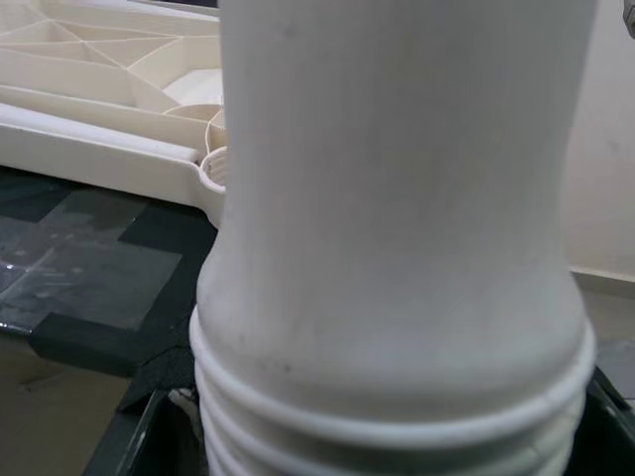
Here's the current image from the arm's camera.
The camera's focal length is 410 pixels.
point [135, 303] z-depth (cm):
20
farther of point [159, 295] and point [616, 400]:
point [159, 295]
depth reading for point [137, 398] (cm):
6
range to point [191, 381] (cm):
6
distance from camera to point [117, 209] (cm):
25
